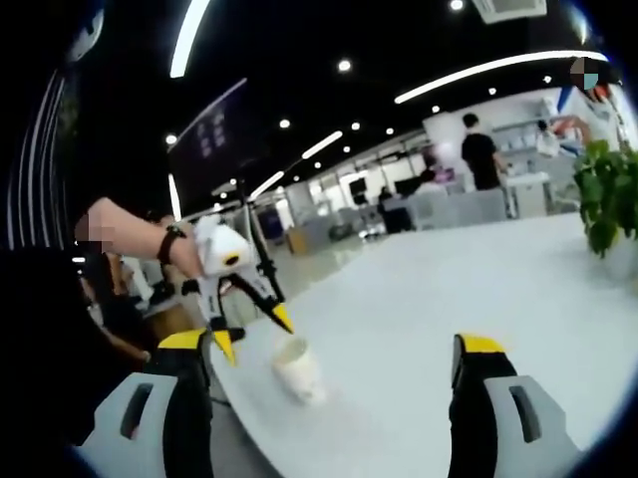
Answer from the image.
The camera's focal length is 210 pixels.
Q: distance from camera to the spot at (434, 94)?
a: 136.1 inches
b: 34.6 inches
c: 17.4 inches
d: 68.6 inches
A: a
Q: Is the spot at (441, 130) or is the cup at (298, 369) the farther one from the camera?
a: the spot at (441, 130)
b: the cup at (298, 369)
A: a
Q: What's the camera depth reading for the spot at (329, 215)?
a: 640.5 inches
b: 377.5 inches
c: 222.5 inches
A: c
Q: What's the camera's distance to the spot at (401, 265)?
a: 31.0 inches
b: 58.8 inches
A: a
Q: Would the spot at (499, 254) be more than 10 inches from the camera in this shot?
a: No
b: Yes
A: b
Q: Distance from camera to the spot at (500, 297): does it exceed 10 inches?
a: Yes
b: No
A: a
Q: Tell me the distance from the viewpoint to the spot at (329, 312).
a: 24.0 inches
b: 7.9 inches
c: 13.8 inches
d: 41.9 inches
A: a
